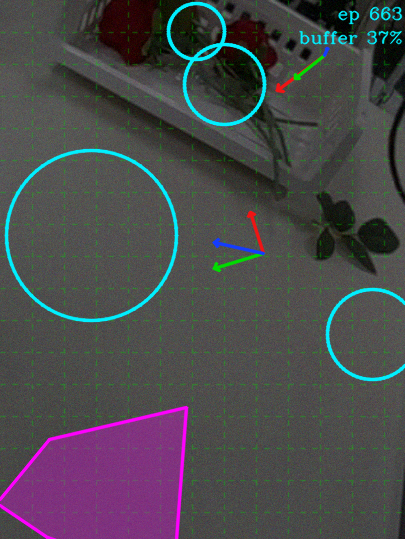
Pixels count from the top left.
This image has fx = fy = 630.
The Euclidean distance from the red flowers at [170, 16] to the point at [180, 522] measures 22.5 inches.
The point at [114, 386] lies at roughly 18.9 inches from the camera.
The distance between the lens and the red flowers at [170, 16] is 29.5 inches.
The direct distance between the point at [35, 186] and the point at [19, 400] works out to 8.4 inches.
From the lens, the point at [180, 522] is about 17.1 inches away.
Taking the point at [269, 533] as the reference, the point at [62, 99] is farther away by 8.8 inches.
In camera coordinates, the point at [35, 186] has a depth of 22.8 inches.
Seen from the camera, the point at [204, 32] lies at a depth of 31.8 inches.
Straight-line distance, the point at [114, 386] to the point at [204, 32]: 20.4 inches.
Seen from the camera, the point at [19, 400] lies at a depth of 17.5 inches.
